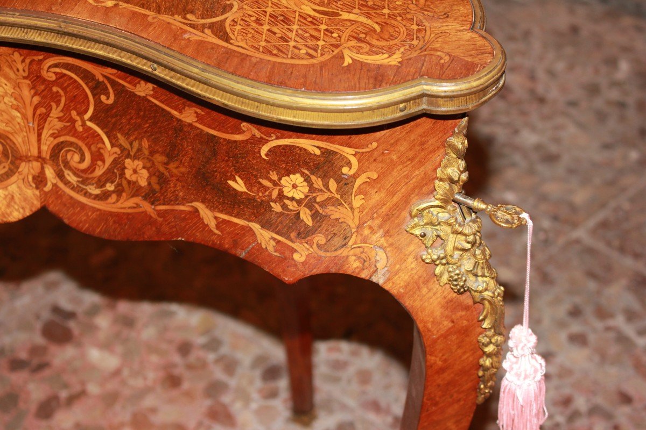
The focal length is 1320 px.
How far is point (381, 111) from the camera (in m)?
0.835
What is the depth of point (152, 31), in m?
0.878
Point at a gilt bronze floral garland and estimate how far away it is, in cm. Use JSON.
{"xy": [462, 253], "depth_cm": 88.8}
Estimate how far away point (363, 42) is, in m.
0.881
